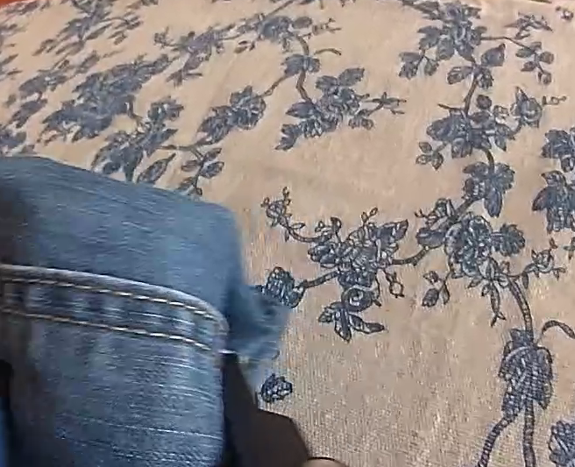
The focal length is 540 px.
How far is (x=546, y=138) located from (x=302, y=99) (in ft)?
0.331

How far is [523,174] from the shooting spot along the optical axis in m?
0.178

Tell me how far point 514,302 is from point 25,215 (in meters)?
0.134

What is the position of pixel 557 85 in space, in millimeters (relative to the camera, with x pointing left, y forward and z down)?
(-118, 202, -59)

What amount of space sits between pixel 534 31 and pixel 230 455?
22.8 cm

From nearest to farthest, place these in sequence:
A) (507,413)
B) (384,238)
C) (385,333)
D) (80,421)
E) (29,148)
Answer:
(80,421) → (507,413) → (385,333) → (384,238) → (29,148)

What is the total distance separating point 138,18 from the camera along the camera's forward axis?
299 millimetres

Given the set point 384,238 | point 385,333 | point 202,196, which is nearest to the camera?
point 385,333

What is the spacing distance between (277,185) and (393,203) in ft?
0.140

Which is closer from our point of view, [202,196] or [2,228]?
[2,228]

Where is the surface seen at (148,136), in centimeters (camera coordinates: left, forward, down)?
(5.9, 22.4, -4.2)

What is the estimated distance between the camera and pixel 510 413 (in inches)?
5.16

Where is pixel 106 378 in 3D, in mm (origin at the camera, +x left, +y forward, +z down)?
(31, 89, 26)

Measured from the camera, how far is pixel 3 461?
0.080m

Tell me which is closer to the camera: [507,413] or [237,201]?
[507,413]

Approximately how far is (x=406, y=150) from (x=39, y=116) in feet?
0.601

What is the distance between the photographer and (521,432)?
0.127 m

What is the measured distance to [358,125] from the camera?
0.205 meters

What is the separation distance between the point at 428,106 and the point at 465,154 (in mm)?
29

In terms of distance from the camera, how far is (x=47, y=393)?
0.086 m

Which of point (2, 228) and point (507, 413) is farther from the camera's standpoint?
point (507, 413)

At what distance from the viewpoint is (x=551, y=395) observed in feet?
0.432

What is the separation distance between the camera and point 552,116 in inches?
7.56
